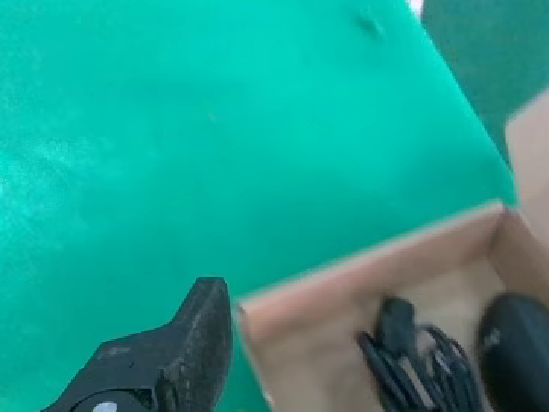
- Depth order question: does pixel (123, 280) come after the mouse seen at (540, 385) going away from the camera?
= yes
